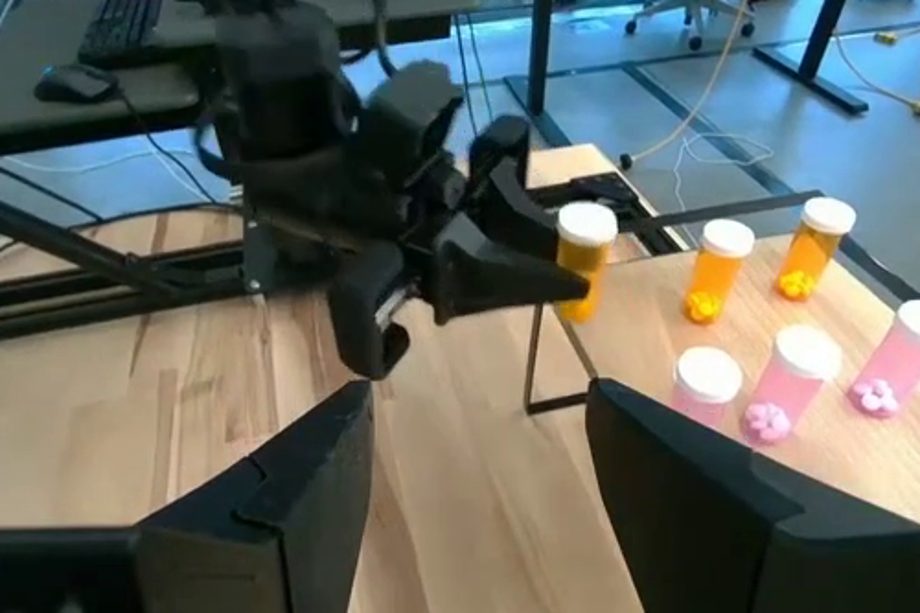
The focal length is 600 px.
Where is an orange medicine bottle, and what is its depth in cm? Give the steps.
Position in the image: (725, 243)
Opposite edges: (705, 323), (732, 221)
Apparent size = √((732 - 705)² + (323 - 221)²) = 106 px
True size ≈ 6.3 cm
Distance = focal length × true size / apparent size = 600 × 6.3 / 106 = 35.7 cm
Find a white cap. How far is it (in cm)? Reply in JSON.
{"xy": [709, 374], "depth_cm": 26.0}
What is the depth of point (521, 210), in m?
0.337
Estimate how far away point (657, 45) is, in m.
3.258
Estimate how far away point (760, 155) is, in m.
2.390
